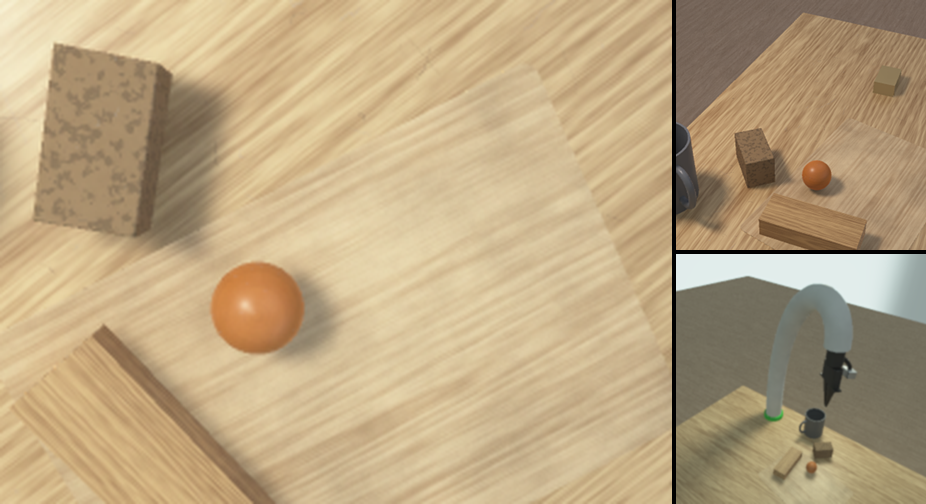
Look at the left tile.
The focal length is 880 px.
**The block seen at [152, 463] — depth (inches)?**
16in

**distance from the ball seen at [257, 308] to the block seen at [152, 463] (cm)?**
9cm

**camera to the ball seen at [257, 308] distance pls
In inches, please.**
15in

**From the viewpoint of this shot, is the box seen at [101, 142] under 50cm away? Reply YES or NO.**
YES

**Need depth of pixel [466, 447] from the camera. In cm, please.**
44cm

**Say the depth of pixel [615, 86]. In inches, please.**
17in

